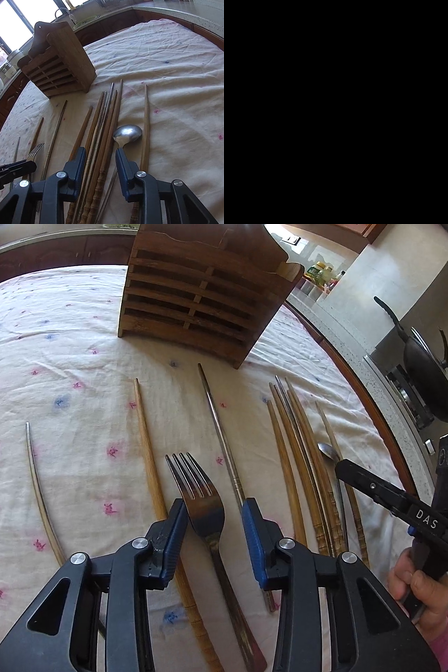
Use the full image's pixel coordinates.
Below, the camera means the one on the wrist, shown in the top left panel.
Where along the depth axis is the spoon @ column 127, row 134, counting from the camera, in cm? 14.1cm.
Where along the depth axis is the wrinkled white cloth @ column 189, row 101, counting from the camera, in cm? 14.2cm.
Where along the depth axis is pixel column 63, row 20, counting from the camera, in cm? 130.2cm.
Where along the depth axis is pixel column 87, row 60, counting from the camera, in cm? 24.4cm.
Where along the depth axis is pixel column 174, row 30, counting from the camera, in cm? 29.6cm.
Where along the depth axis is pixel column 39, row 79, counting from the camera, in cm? 25.3cm.
